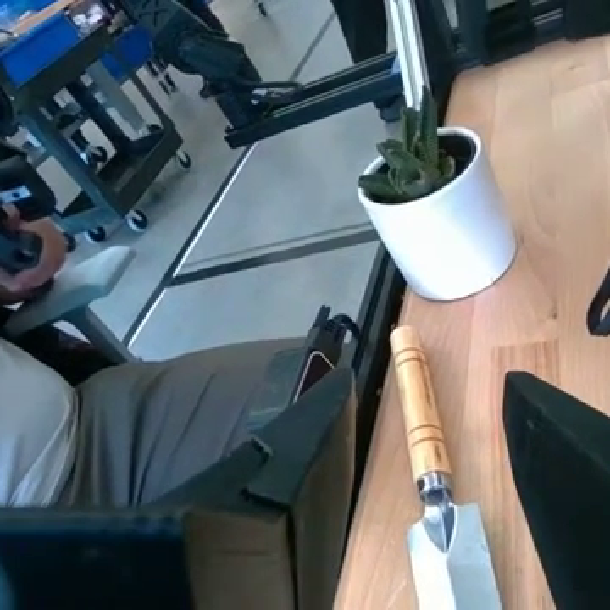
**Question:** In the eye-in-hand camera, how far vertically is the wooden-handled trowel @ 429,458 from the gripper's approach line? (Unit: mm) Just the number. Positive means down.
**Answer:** 95

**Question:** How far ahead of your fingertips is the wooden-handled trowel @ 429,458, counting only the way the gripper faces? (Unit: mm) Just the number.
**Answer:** 107

